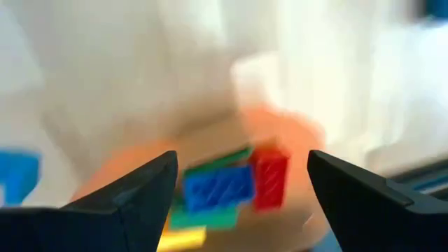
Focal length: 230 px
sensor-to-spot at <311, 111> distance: 229 millimetres
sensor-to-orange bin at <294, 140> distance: 239 millimetres
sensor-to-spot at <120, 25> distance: 166 millimetres
